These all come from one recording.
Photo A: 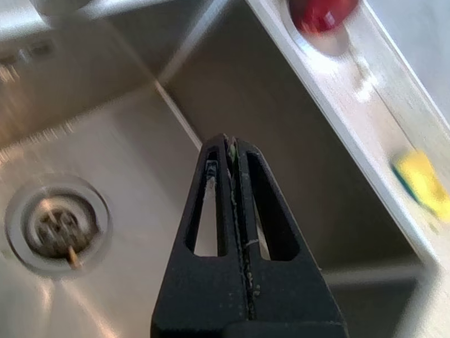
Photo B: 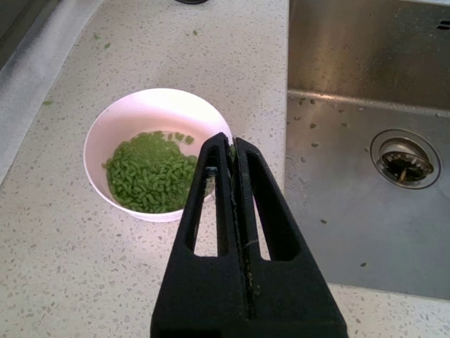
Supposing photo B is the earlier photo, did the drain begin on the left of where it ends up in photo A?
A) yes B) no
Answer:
B
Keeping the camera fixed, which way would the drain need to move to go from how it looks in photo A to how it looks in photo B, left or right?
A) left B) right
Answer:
B
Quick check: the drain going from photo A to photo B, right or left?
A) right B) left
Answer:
A
